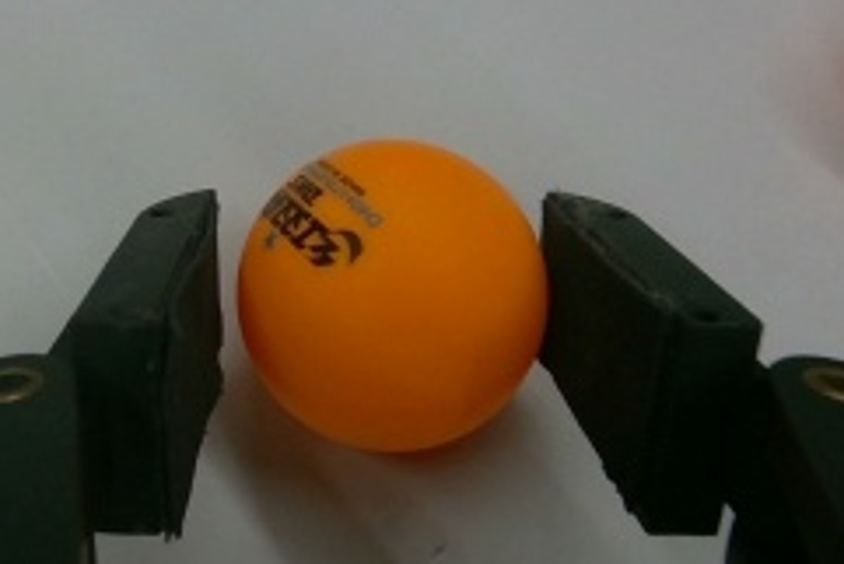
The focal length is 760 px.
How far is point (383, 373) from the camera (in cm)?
7.1
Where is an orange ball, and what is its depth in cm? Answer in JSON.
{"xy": [390, 296], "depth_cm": 7.0}
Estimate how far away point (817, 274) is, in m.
0.13
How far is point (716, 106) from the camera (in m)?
0.14
